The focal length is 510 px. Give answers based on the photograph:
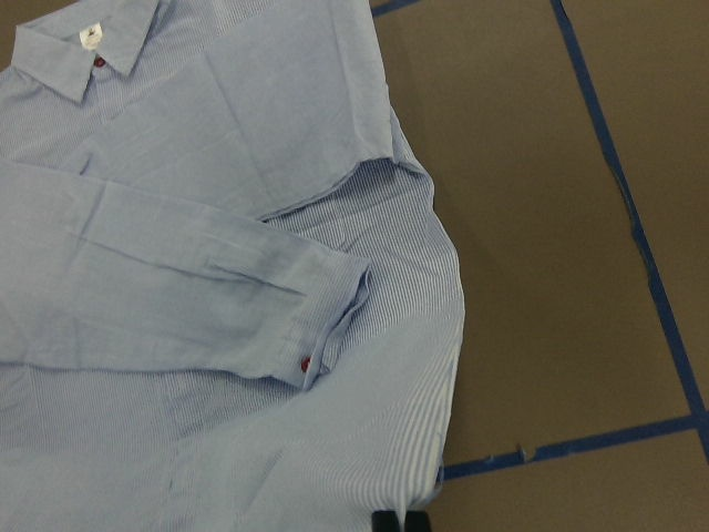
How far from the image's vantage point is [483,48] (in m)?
0.440

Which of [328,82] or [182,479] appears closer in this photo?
[182,479]

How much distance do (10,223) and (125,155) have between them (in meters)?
0.139

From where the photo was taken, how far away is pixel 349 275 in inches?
16.40

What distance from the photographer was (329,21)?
0.471 meters

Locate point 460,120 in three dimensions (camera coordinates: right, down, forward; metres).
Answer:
(0.089, -0.122, 0.435)

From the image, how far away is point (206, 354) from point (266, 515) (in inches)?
8.18

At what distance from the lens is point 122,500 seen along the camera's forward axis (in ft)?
1.420

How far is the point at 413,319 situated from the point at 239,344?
15.5 cm

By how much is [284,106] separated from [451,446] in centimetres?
32.5

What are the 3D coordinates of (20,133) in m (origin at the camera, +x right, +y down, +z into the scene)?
(-0.345, -0.135, 0.525)

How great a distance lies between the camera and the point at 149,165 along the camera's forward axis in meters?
0.484

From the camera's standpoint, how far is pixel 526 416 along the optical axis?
391 mm

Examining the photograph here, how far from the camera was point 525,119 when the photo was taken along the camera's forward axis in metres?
0.424

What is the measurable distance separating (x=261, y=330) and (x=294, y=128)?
0.183m

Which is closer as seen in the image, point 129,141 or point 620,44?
point 620,44

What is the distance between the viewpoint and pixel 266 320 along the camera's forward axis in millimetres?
433

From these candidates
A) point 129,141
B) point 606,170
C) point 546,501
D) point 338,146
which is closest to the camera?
point 546,501

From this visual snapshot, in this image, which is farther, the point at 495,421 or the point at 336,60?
the point at 336,60

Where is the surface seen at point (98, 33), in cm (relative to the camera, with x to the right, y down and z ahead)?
(-26.5, -23.7, 52.5)

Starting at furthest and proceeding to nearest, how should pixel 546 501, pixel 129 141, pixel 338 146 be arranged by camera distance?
pixel 129 141, pixel 338 146, pixel 546 501

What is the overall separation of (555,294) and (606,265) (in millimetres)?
44

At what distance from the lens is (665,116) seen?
0.401m
